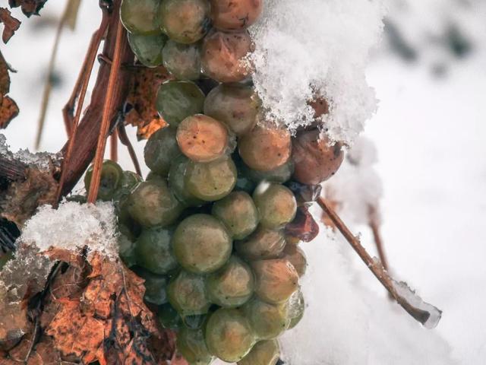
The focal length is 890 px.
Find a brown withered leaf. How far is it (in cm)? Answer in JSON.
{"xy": [145, 100], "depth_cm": 25.0}
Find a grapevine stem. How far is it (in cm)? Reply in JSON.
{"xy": [106, 117], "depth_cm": 22.0}
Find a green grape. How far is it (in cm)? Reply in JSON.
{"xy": [201, 244], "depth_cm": 20.1}
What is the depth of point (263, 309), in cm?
20.8
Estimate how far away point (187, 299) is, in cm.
20.7
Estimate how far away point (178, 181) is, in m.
0.207
